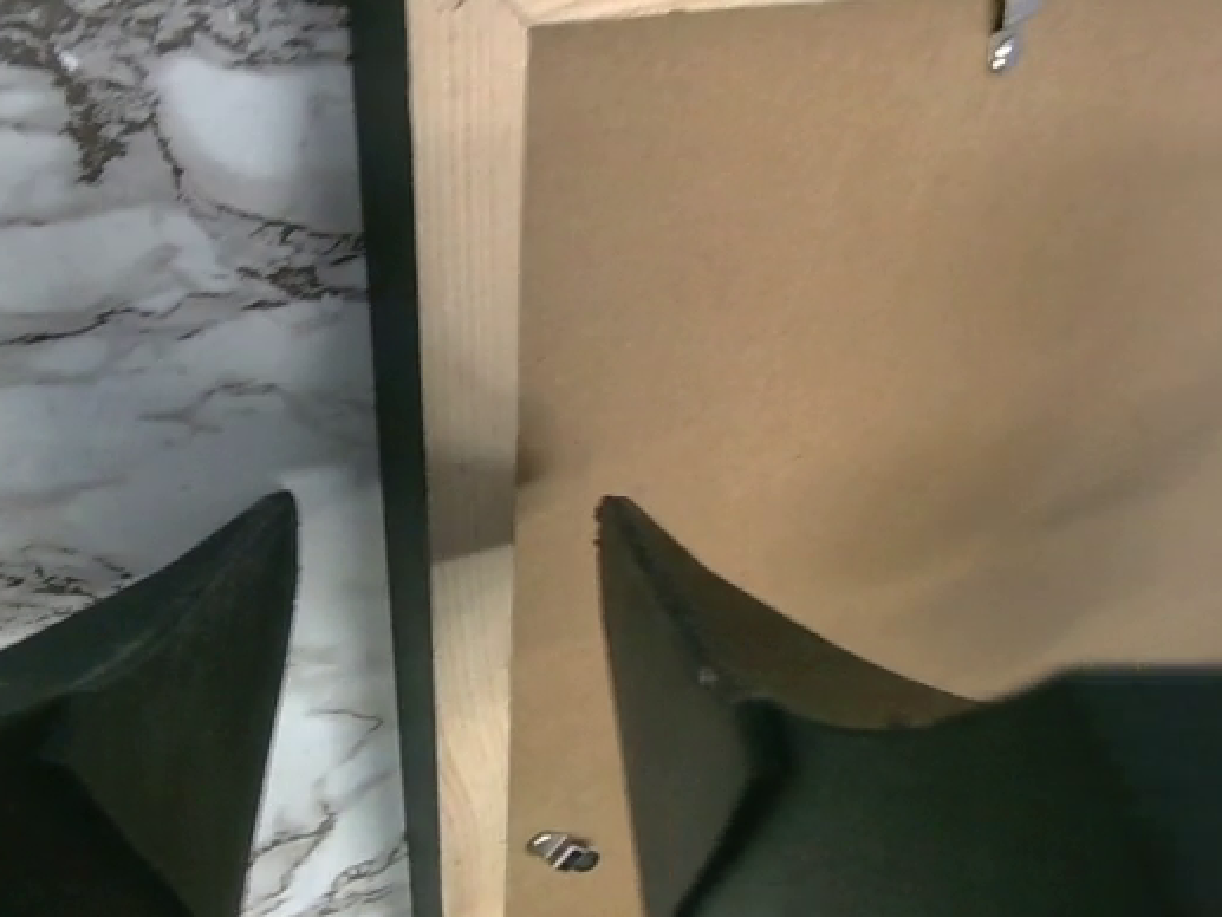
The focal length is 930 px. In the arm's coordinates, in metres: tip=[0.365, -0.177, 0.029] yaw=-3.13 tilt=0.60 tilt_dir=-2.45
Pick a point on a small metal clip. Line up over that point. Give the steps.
Small metal clip: pixel (1008, 38)
Where the gripper would land: (445, 516)
Gap right in the picture ≈ 0.110 m
Gap up in the picture ≈ 0.066 m
Picture right, in the arm's axes = (cos(yaw), sin(yaw)) = (cos(-3.13), sin(-3.13)) = (-1.000, -0.012)
Picture up, in the arm's axes = (-sin(yaw), cos(yaw)) = (0.012, -1.000)
Move = gap right * picture right + gap up * picture up = 0.110 * (-1.000, -0.012) + 0.066 * (0.012, -1.000) = (-0.109, -0.067) m
Target = tip + move = (0.365, -0.177) + (-0.109, -0.067) = (0.256, -0.244) m
Length of the move = sqrt((-0.109)^2 + (-0.067)^2) = 0.128 m
Lined up to begin with (within 0.02 m)? 0.128 >= 0.02, so no
